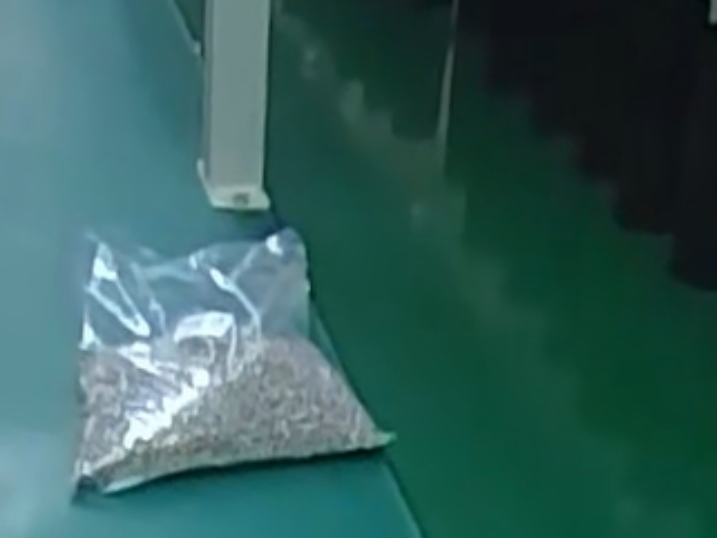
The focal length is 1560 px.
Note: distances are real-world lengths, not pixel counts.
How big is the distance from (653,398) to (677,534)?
0.110m

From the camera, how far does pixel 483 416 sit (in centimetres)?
130.8

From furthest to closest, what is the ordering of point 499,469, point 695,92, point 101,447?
point 499,469, point 695,92, point 101,447

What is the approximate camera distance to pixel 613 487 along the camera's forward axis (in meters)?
1.180

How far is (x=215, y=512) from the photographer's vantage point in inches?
28.56

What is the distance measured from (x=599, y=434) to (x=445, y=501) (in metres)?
0.161

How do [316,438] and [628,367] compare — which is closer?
[316,438]

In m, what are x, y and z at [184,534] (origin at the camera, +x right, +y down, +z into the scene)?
(-0.080, 0.122, 0.708)

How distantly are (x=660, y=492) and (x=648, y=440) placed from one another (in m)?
0.047

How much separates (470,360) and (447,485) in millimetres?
108

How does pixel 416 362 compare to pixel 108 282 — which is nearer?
pixel 108 282

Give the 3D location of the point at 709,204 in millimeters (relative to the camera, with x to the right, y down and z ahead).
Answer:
(244, -45, 1084)

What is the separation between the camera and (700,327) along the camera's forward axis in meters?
1.094

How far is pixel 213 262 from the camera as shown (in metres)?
0.845

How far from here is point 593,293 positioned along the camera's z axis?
4.026 feet

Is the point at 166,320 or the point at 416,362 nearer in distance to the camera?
the point at 166,320

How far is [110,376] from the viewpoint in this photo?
29.87 inches

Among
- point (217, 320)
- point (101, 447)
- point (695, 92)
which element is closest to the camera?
point (101, 447)

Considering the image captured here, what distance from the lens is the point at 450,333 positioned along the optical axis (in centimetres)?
134.0

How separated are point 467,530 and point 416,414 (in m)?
0.107

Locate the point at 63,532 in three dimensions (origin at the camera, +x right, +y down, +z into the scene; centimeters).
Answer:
(-13.3, 11.9, 70.2)

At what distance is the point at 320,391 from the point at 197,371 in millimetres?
61

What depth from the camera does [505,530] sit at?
128.1 cm
